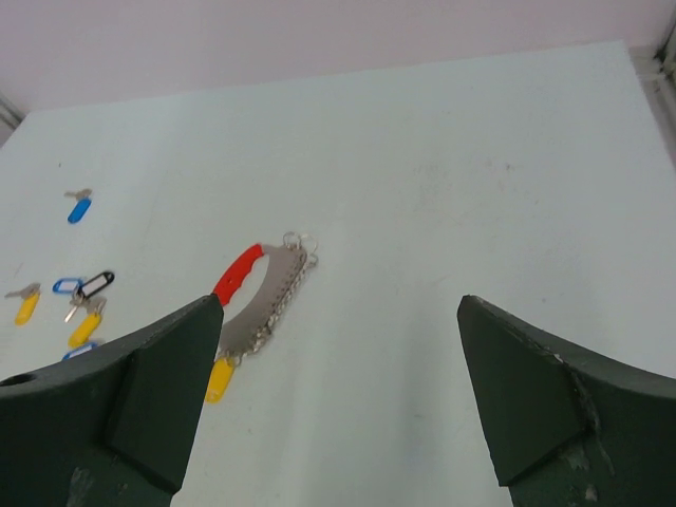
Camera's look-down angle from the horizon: 55 deg
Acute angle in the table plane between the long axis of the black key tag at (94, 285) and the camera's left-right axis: 35 deg
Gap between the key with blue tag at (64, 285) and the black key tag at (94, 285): 0.013 meters
